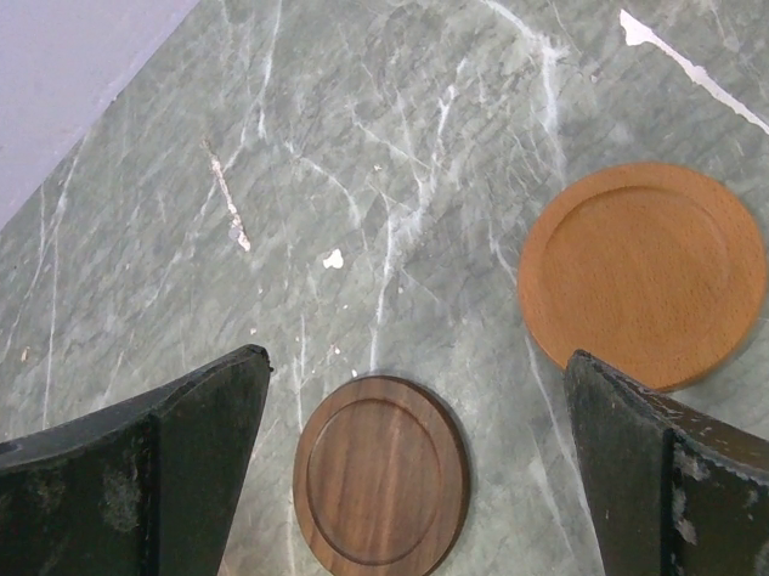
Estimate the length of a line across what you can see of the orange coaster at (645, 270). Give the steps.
True span ≈ 8.8 cm
Opposite edges: (525, 245), (763, 299)
Apparent span = √((763 - 525)² + (299 - 245)²) = 244 px
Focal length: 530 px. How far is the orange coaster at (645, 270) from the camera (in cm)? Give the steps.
Distance from the camera = focal length · true span / apparent span = 530 · 8.8 / 244 = 19.1 cm
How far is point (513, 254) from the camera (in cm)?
23.0
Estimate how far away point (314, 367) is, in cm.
26.6
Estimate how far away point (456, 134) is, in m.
0.259
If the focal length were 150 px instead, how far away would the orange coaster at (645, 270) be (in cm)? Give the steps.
Distance from the camera = focal length · true span / apparent span = 150 · 8.8 / 244 = 5.4 cm
